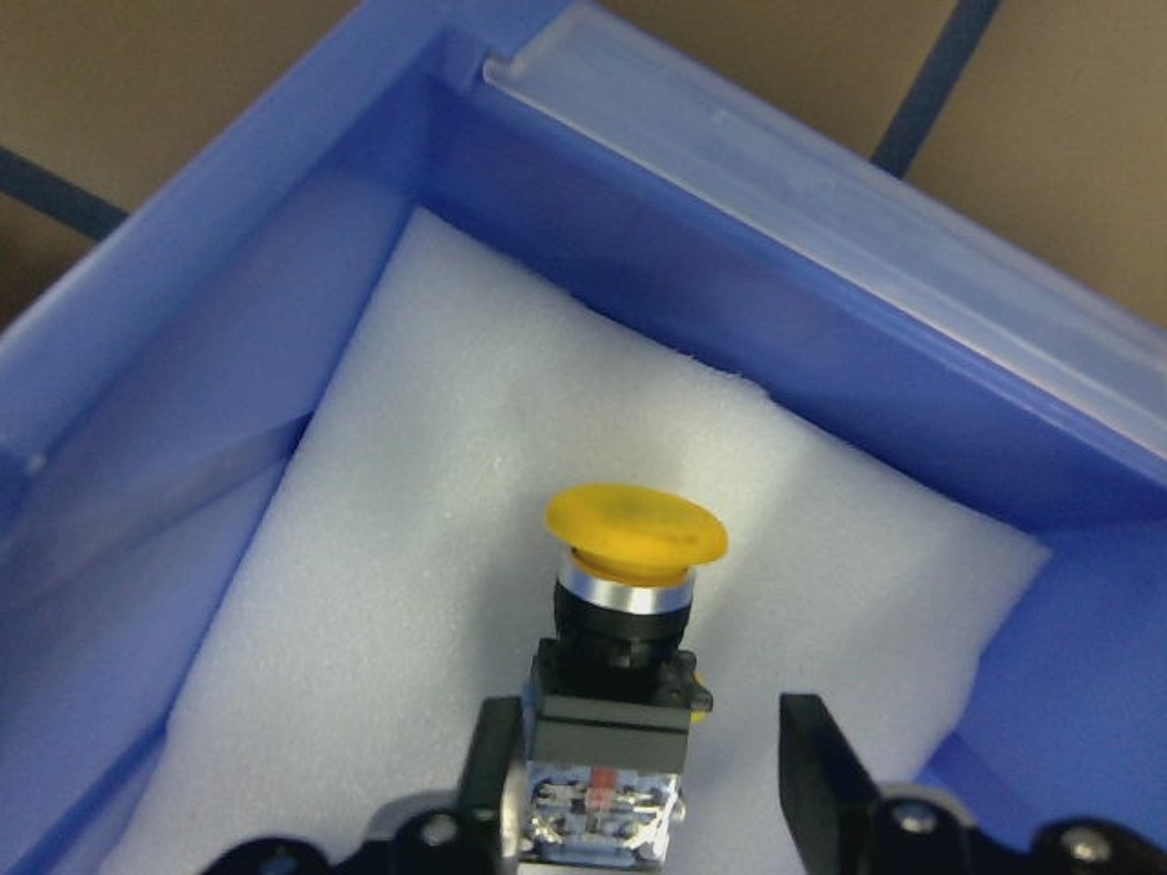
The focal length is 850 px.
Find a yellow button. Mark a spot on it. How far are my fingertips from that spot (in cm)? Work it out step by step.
Where the fingertips would meet: pixel (649, 742), depth ≈ 16.0 cm
Yellow button: pixel (639, 536), depth ≈ 16.7 cm
Forward = object depth - fingertip depth = 16.7 - 16.0 = 0.7 cm
Right of the fingertips ≈ -0.2 cm
Down from the fingertips ≈ -3.8 cm
Distance = sqrt(forward^2 + right^2 + down^2) = sqrt(0.7^2 + (-0.2)^2 + (-3.8)^2) = 3.9 cm
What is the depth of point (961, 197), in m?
0.221
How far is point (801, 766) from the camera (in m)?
0.141
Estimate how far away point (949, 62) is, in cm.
21.6
